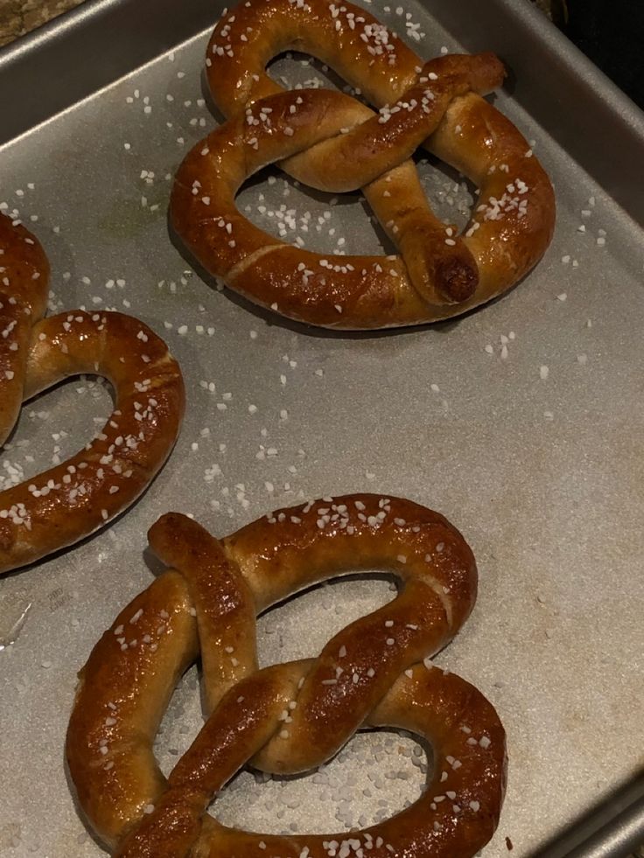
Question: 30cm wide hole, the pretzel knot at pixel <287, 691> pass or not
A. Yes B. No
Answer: A

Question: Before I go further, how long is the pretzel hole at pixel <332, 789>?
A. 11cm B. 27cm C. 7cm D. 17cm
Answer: C

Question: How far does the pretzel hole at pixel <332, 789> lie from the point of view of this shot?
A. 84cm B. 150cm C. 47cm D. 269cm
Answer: C

